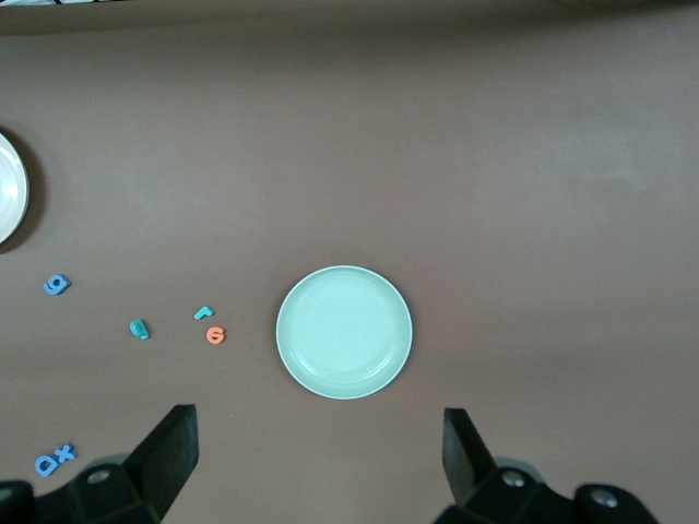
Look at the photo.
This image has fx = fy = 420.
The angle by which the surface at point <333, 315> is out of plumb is 88 deg.
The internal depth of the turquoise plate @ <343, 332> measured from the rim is 0.7 inches.
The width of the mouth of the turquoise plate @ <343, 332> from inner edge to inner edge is 7.4 inches.
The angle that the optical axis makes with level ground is 86 deg.
